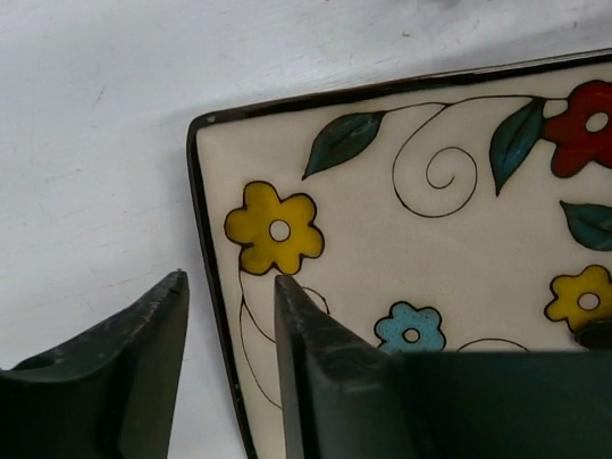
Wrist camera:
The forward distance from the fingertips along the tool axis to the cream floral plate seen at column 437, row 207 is 5.6 cm.
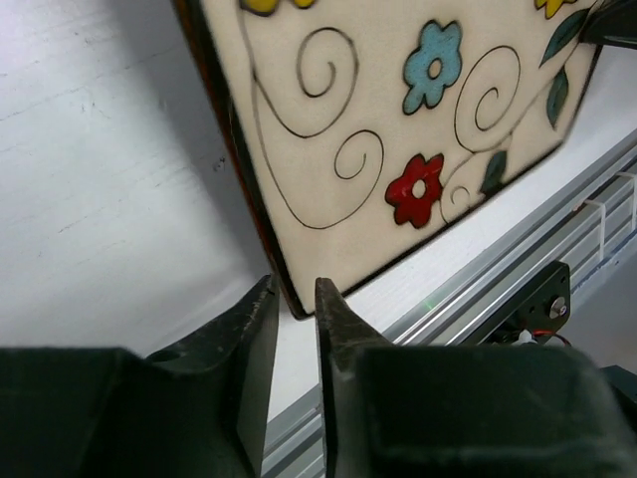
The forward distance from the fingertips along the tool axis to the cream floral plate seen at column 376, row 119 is 6.0 cm.
